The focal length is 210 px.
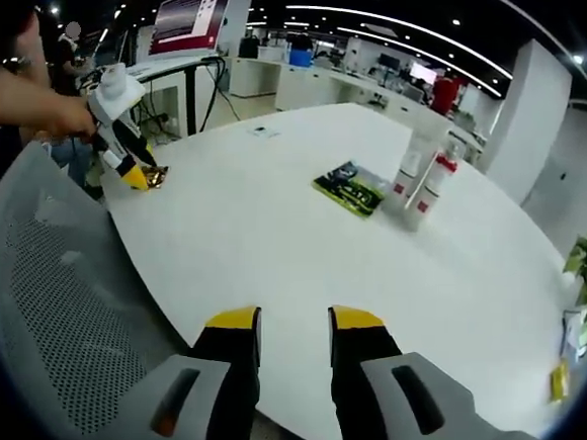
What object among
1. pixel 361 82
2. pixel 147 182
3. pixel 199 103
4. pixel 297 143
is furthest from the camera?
pixel 361 82

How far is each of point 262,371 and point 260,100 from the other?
376.7cm

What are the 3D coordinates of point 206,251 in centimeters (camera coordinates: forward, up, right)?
(23.6, -3.7, -10.1)

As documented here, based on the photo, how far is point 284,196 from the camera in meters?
0.330

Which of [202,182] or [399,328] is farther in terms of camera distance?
[202,182]

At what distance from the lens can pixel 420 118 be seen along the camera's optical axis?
264 millimetres

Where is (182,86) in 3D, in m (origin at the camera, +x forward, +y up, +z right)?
(1.393, 1.139, -0.954)

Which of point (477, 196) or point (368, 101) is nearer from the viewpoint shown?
point (477, 196)

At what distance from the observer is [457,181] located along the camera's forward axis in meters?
0.550

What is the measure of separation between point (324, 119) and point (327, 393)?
0.718 metres

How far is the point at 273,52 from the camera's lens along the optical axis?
8.411 ft

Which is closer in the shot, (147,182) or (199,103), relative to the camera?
(147,182)

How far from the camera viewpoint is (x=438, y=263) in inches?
11.03

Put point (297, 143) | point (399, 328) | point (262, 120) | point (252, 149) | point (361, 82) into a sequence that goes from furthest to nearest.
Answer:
point (361, 82), point (262, 120), point (297, 143), point (252, 149), point (399, 328)

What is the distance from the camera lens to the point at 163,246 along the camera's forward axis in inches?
8.92

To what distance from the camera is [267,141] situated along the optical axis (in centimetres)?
46.5

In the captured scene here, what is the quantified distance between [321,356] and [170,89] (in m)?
2.099

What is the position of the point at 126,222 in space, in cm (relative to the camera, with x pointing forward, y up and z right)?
(23.7, -0.5, -23.8)

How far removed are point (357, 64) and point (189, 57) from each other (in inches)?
227.09

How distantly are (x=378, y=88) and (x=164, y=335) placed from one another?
3057 millimetres

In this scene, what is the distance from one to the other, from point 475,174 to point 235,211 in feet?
3.270

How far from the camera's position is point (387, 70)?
12.832 feet

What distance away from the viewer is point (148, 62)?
1.196 feet
